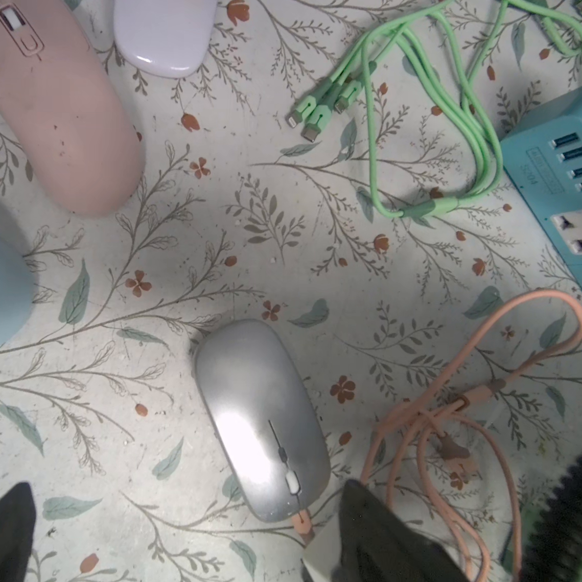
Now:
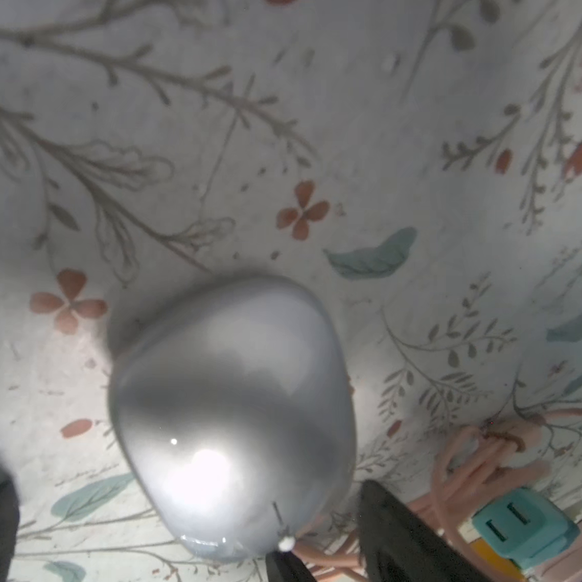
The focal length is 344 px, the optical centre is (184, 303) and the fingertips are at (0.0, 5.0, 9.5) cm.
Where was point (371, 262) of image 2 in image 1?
[313, 317]
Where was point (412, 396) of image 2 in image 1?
[399, 379]
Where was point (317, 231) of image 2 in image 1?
[280, 315]
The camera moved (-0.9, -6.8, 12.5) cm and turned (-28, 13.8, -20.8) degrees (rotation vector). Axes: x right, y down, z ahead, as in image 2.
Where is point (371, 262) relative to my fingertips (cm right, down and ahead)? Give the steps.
Same point in image 1: (313, 317)
Lens distortion: small
Corrected for the turn = (313, 317) rotated by (28, -13.8, 20.8) degrees = (249, 179)
Shift in x = 249 - 371 = -122 px
Pixels from centre = 249 - 184 = 65 px
Depth = (focal length × move right - pixels from centre × move ahead) / shift = (344 × (-0.9) - 65 × 12.5) / (-122) = (-309.6 - 812.5) / (-122) = -1122.1 / (-122) = 9.2 cm
Right of the camera = (x - centre x) × depth / focal length = (371 - 184) × 9.2 / 344 = 5.0 cm
Down from the camera = (y - centre y) × depth / focal length = (262 - 303) × 9.2 / 344 = -1.1 cm
From the fingertips = (right, down, depth) - fingertips = (5.0, -1.1, 9.2) - (0.0, 5.0, 9.5) = (5.0, -6.1, -0.3) cm
Would the fingertips close on that exact spot? no
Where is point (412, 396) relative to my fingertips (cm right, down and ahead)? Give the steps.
Same point in image 1: (399, 379)
Lens distortion: small
Corrected for the turn = (399, 379) rotated by (28, -13.8, 20.8) degrees = (287, 261)
Shift in y = 261 - 396 = -135 px
Pixels from centre = 261 - 303 = -42 px
Depth = (focal length × move down - pixels from centre × move ahead) / shift = (344 × (-6.8) - (-42) × 12.5) / (-135) = (-2339.2 - (-525)) / (-135) = -1814.2 / (-135) = 13.4 cm
Right of the camera ≈ 8.8 cm
Down from the camera ≈ 3.4 cm
From the fingertips = (right, down, depth) - fingertips = (8.8, 3.4, 13.4) - (0.0, 5.0, 9.5) = (8.8, -1.6, 3.9) cm
Would the fingertips close on that exact spot? no
